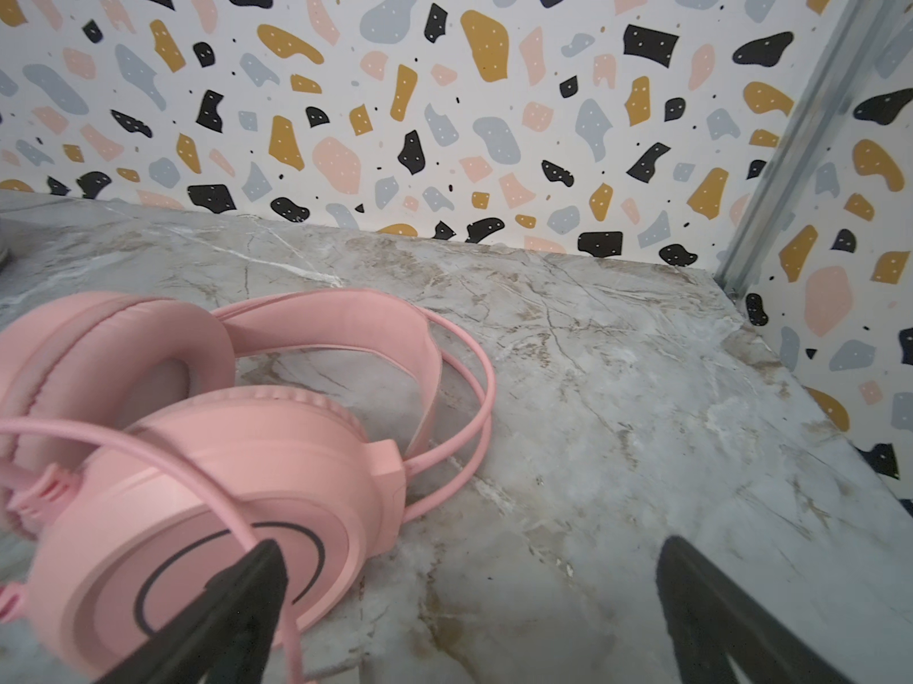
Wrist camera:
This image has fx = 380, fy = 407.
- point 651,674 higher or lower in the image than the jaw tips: Lower.
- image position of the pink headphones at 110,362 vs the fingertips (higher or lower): Higher.
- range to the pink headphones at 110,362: 5.5 inches.
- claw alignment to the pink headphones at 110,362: Left 5.2 inches and up 0.7 inches.
